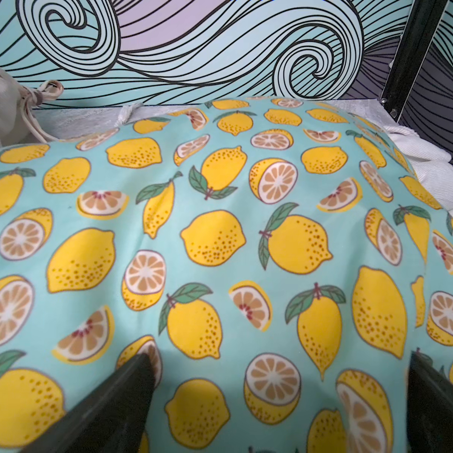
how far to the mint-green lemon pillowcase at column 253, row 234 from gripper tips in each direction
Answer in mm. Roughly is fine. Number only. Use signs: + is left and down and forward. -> [5, -37, 31]
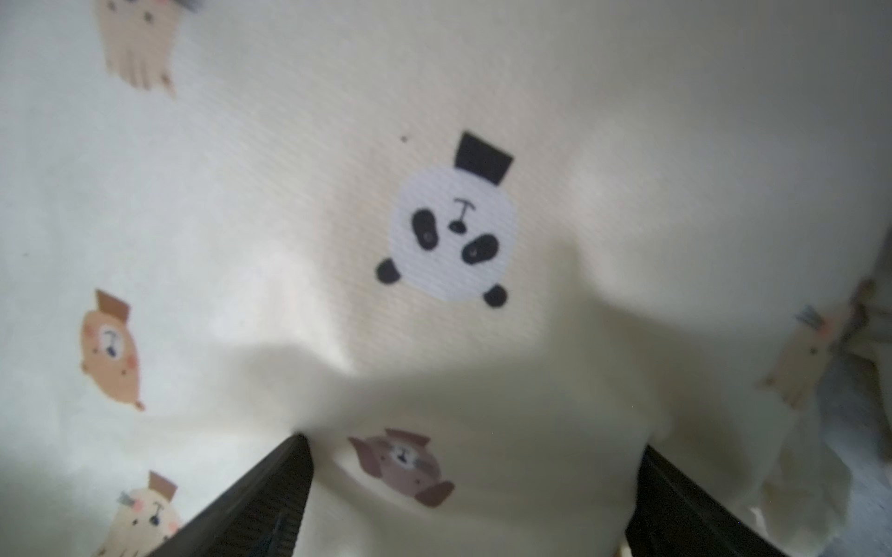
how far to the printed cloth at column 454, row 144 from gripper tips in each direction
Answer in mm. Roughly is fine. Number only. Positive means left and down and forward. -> [-1, -82, 4]
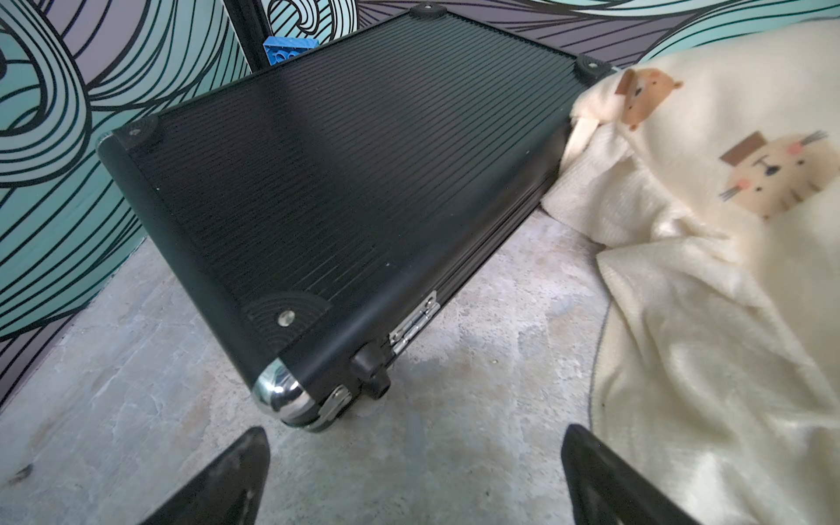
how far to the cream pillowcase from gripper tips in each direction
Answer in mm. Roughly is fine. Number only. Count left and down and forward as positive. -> [-127, -27, 51]
